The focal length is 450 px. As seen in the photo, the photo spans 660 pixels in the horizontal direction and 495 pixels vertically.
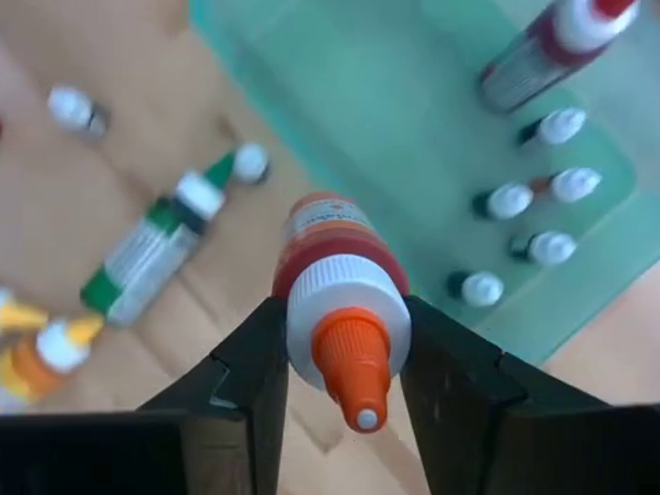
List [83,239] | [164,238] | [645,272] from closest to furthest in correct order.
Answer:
[164,238]
[83,239]
[645,272]

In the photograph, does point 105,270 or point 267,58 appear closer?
point 105,270

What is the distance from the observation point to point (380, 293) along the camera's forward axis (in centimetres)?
9.4

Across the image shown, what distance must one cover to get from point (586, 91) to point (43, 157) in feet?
1.150

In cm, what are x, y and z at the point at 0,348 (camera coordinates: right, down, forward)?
(-20.6, 6.3, 26.9)

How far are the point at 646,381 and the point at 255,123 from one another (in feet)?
0.994

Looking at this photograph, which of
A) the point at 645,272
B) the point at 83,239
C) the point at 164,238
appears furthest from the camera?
the point at 645,272

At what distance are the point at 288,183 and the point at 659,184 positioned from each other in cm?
24.2

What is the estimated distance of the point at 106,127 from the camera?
0.275 meters

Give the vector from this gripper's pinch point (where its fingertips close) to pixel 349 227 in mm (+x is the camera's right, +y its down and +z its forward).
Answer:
(0, -24, 13)

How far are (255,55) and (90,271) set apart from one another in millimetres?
171

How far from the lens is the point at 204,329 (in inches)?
10.95

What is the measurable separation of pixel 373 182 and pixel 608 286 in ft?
0.549

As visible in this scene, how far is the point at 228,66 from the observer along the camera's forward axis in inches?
11.04

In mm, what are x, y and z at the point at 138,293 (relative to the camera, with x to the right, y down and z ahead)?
(-108, 26, 247)

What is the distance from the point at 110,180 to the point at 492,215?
0.770ft

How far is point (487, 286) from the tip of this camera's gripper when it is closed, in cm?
15.9

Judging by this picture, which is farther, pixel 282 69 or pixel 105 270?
pixel 282 69

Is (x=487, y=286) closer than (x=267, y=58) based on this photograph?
Yes

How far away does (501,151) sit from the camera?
0.957ft

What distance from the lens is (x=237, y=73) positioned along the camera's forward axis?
0.281 metres

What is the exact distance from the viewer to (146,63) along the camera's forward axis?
27.7 cm

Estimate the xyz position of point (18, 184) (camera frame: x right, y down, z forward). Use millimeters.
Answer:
(-196, -39, 271)

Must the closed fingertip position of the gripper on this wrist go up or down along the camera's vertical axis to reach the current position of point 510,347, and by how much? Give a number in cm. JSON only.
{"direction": "down", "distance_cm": 4.5}

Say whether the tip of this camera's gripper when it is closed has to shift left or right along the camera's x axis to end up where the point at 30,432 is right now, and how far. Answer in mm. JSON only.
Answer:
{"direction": "left", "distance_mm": 29}

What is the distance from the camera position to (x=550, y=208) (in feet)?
0.963

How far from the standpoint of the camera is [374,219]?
0.940 feet
